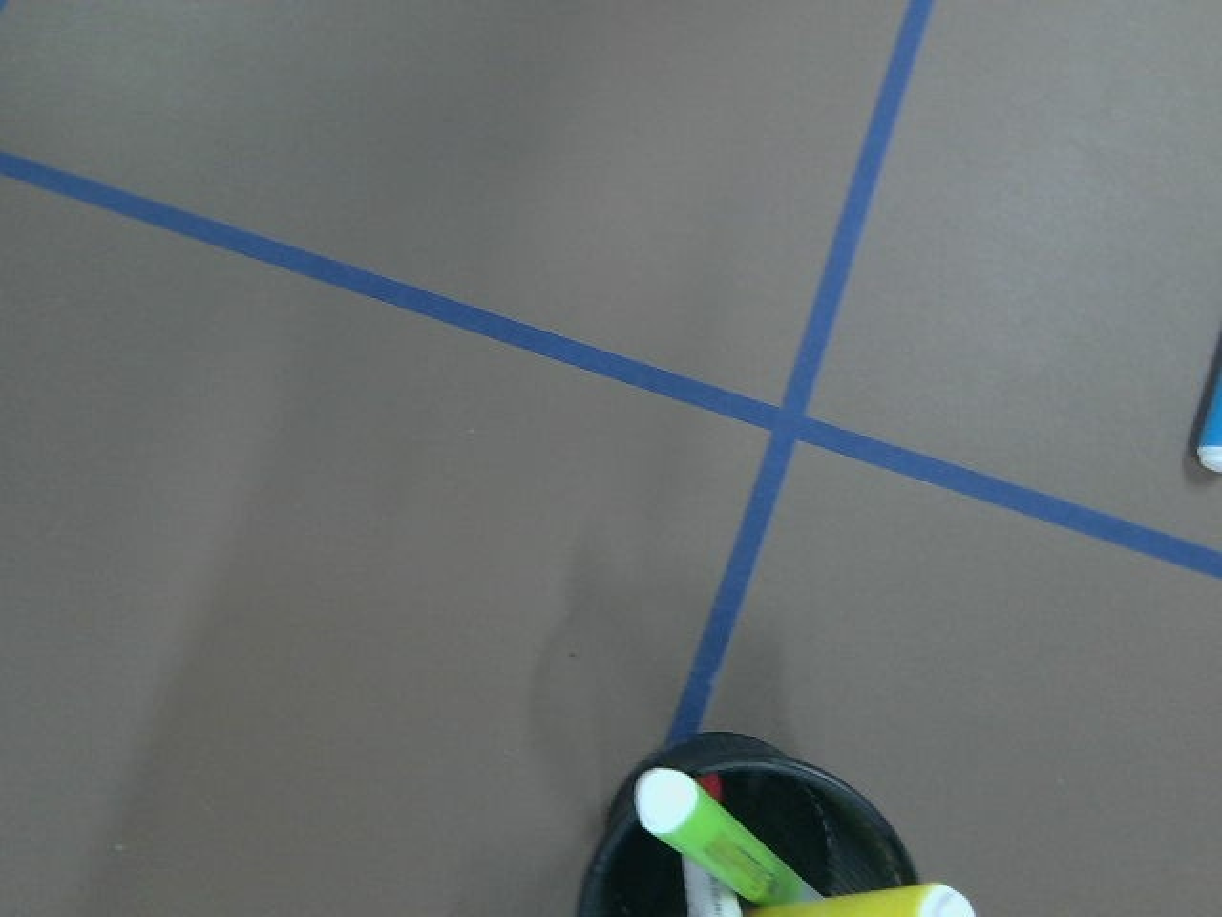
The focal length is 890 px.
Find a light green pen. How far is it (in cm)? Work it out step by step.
Pixel: (676, 810)
Endpoints: (705, 869), (740, 823)
Span in pixels = √((740 − 705)² + (869 − 823)²) = 58 px
True span ≈ 1.5 cm
Distance = focal length × true span ÷ span in pixels = 890 × 1.5 ÷ 58 = 23.0 cm
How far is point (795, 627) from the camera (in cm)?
33.7
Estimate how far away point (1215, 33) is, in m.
0.38
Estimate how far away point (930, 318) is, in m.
0.36
